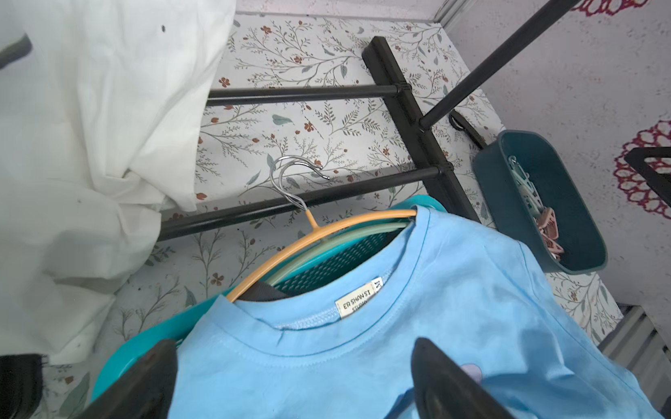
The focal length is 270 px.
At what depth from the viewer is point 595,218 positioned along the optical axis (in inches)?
25.69

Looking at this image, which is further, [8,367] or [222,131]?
[222,131]

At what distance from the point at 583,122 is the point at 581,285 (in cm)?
31.0

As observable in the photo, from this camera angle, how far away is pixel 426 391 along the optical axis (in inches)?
3.44

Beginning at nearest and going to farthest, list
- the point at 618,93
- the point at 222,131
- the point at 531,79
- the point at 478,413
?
the point at 478,413, the point at 222,131, the point at 618,93, the point at 531,79

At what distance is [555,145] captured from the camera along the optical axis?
677 mm

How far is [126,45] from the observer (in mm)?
162

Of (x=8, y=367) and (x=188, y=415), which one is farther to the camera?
(x=8, y=367)

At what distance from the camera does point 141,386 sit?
0.072 m

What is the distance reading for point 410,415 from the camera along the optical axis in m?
0.202

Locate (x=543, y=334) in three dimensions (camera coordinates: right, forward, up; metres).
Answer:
(0.184, 0.276, -0.105)

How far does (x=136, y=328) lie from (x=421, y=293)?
0.885ft

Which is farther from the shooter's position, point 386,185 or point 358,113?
point 358,113

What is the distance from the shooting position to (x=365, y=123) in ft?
1.549

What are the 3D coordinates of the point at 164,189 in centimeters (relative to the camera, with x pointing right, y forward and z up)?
(-17.2, 25.3, 1.9)

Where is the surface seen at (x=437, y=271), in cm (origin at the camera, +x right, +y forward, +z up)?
(9.4, 27.5, -5.5)

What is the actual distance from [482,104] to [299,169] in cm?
53.5

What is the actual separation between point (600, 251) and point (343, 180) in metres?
0.471

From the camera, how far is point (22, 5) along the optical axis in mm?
122

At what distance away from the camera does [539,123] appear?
0.691 meters

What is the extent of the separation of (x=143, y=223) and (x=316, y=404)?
0.207 metres

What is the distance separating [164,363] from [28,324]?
0.144 metres

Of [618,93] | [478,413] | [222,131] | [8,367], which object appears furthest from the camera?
[618,93]
